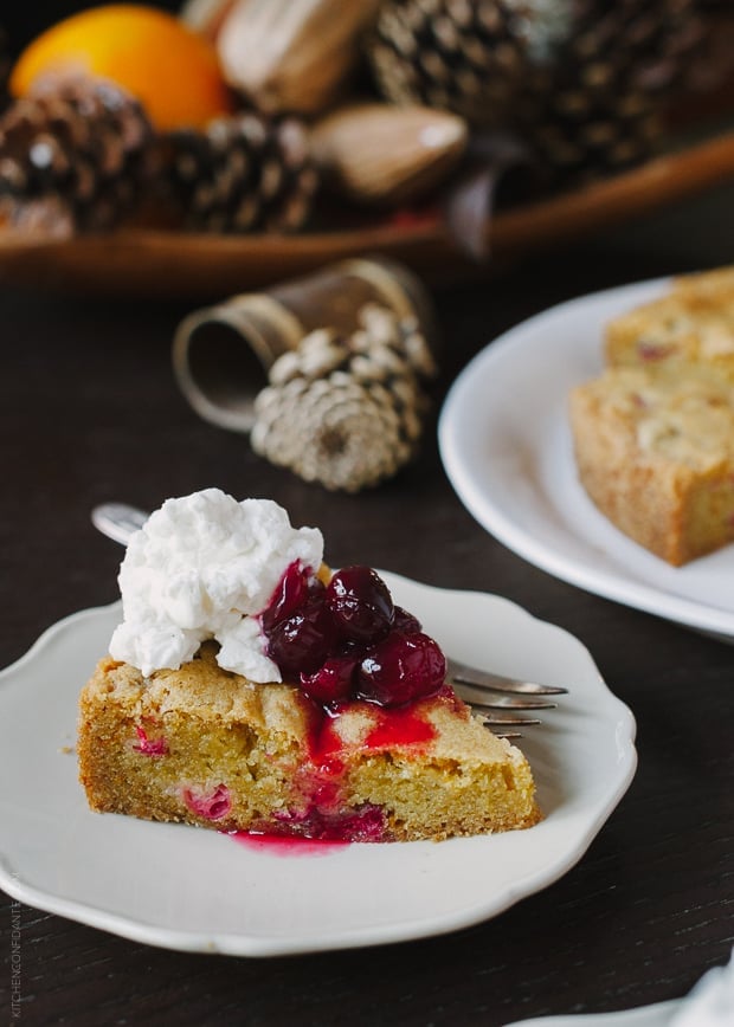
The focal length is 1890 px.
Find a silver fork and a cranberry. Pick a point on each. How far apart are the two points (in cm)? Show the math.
Silver fork: pixel (457, 673), depth ≈ 45.5 cm
Cranberry: pixel (401, 670), depth ≈ 42.4 cm
Gap in the image plane ≈ 1.4 cm
Depth gap = 45.5 − 42.4 = 3.1 cm
Total distance = √(gap in the image plane² + depth gap²) = √(1.4² + 3.1²) = 3.4 cm
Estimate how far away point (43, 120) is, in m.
0.65
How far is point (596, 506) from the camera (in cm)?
56.5
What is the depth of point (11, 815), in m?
0.41
